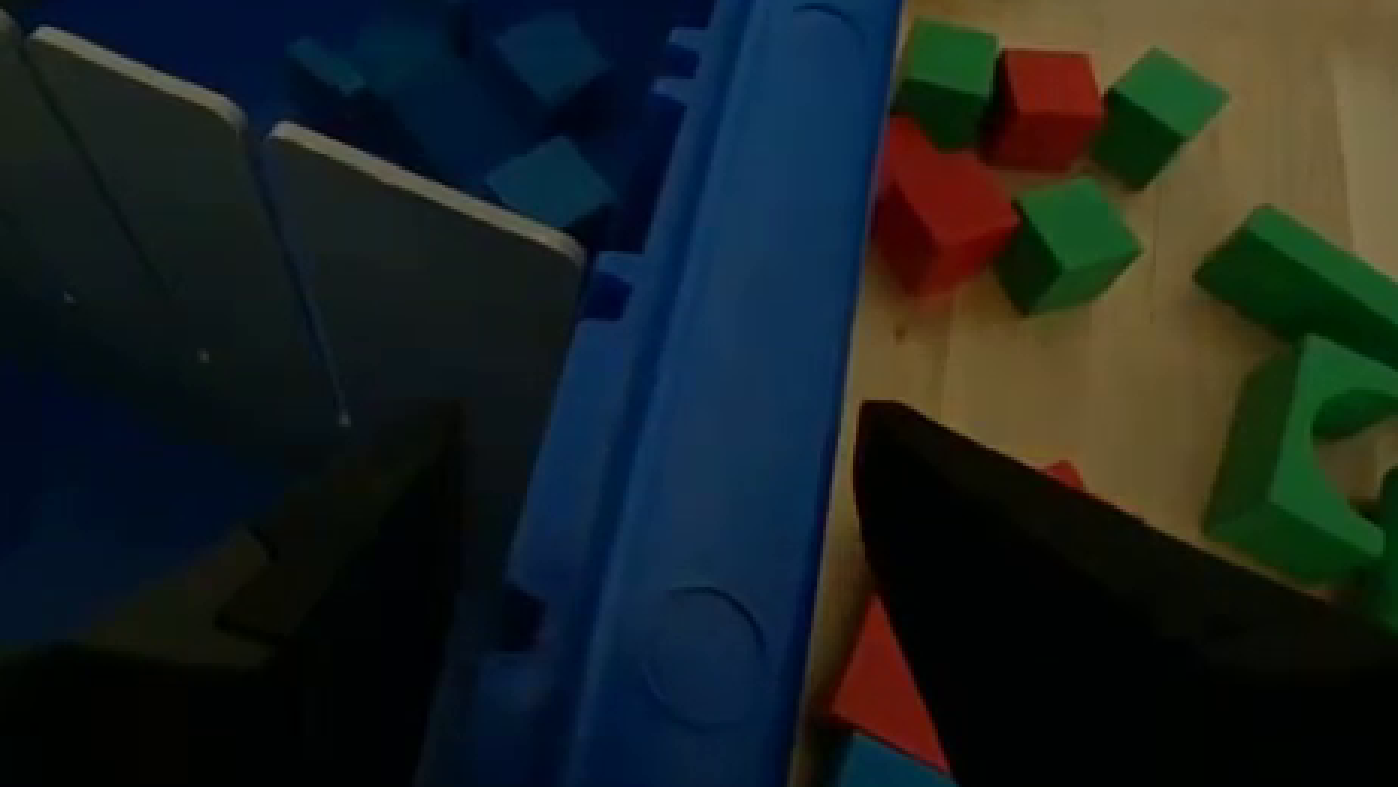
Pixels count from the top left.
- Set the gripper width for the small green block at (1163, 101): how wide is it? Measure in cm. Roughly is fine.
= 3
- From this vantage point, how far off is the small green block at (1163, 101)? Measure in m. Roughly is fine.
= 0.33
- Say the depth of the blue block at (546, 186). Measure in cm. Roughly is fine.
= 27
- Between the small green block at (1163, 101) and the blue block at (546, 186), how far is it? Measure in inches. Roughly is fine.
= 8
